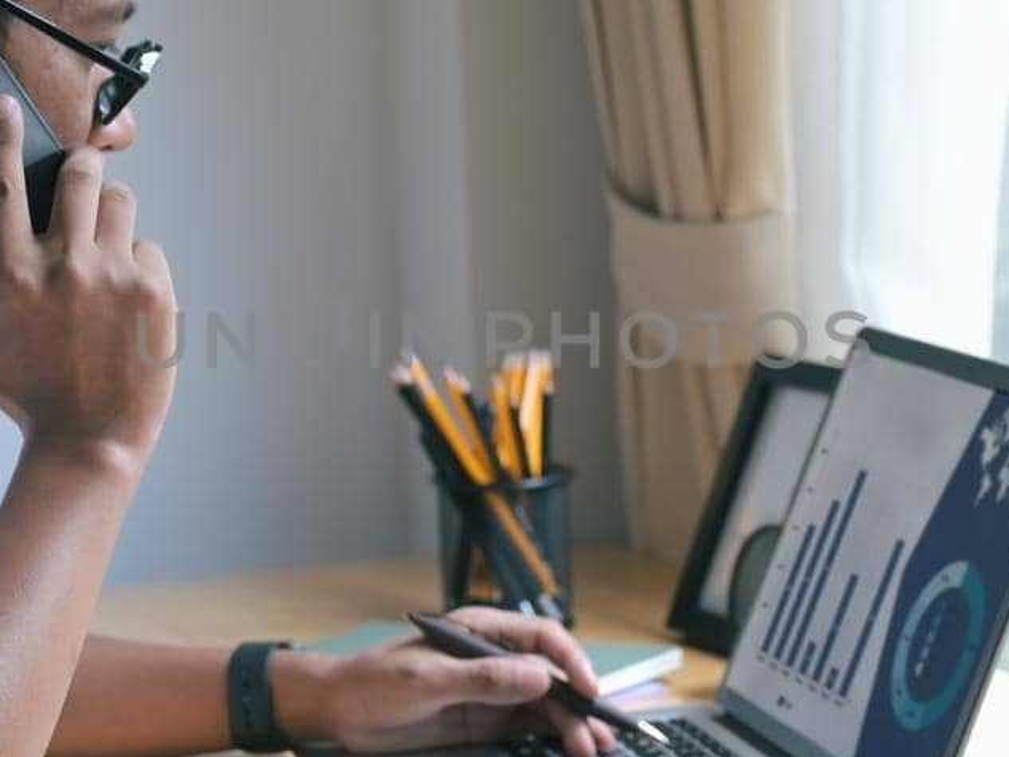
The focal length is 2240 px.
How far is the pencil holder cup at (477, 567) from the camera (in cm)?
174.3
